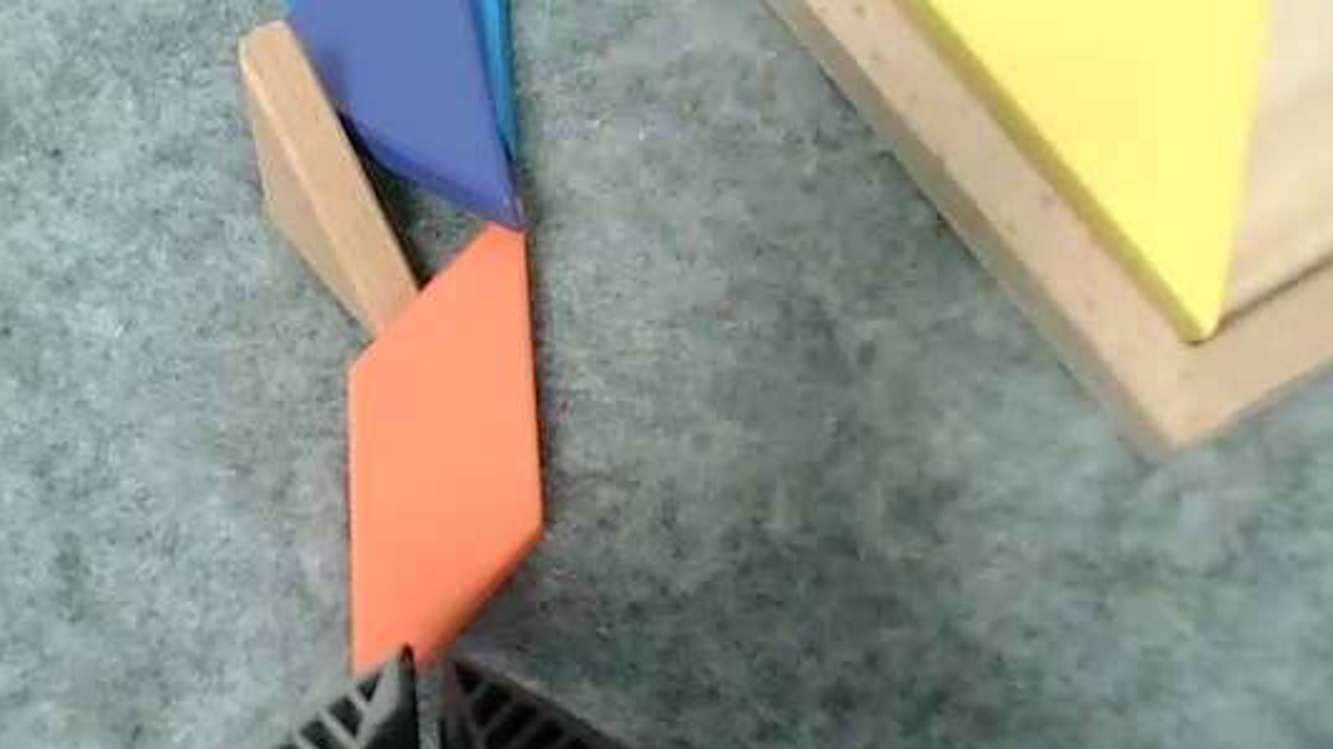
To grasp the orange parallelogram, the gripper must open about 2.4 cm.
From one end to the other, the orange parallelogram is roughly 4.8 cm.
